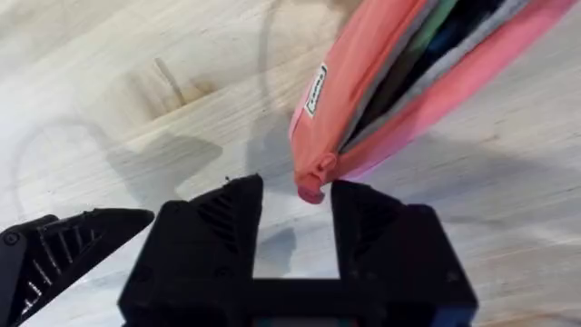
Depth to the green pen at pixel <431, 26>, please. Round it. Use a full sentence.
The distance from the camera to the green pen at pixel <431, 26> is 17 cm.
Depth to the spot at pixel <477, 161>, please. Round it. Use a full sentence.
The distance from the camera to the spot at pixel <477, 161> is 27 cm.
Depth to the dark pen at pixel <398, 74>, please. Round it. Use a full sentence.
The distance from the camera to the dark pen at pixel <398, 74> is 18 cm.
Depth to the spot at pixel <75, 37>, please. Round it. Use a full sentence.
The distance from the camera to the spot at pixel <75, 37> is 29 cm.
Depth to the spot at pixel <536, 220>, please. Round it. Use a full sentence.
The distance from the camera to the spot at pixel <536, 220> is 28 cm.
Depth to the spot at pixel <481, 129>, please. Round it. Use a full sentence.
The distance from the camera to the spot at pixel <481, 129> is 26 cm.
